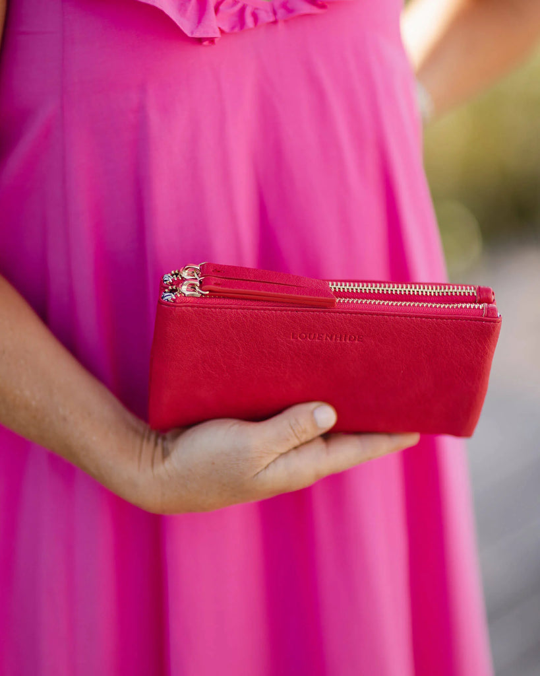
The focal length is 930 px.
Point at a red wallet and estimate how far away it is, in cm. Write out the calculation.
Pixel: (321, 349)
Edge pixels: (153, 341), (491, 358)
Apparent size = sqrt((491 - 153)**2 + (358 - 341)**2) = 338 px
Physical size ~ 19.8 cm
Distance = focal length * physical size / apparent size = 930 * 19.8 / 338 = 54.5 cm
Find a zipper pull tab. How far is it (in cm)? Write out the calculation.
Pixel: (267, 291)
Edge pixels: (198, 284), (335, 298)
Apparent size = sqrt((335 - 198)**2 + (298 - 284)**2) = 138 px
Physical size ~ 7.7 cm
Distance = focal length * physical size / apparent size = 930 * 7.7 / 138 = 51.9 cm
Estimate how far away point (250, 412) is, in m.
0.58
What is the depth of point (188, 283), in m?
0.52
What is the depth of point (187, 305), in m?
0.51
